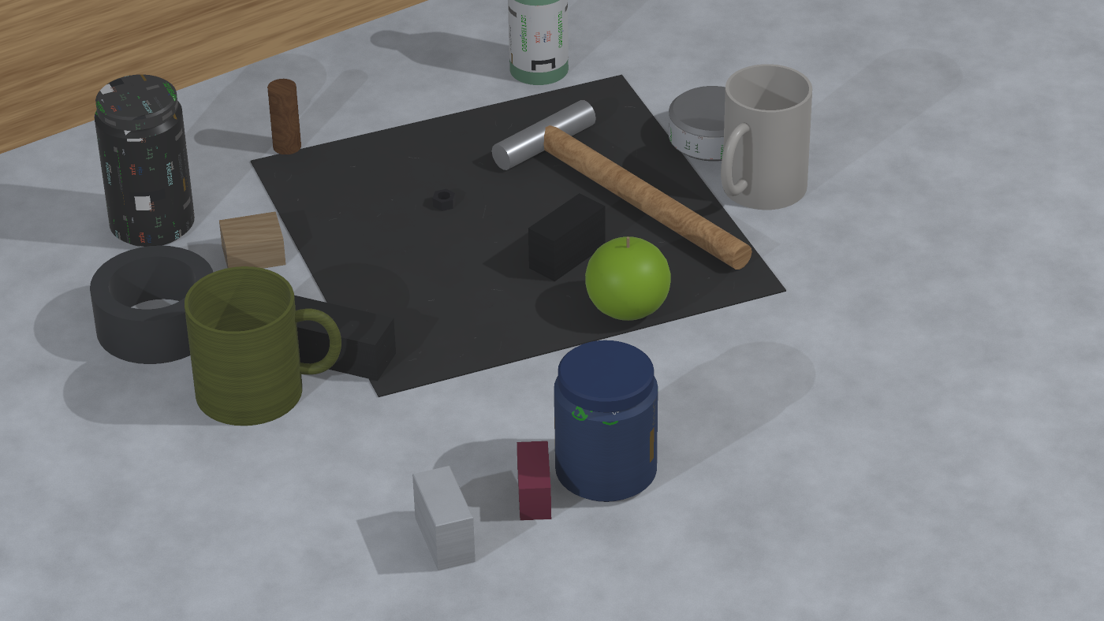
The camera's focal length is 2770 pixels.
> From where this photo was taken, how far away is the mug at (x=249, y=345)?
Approximately 2.29 meters.
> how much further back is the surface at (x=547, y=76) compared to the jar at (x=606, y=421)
0.54 meters farther.
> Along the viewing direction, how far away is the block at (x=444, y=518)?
It's roughly 2.18 meters from the lens.
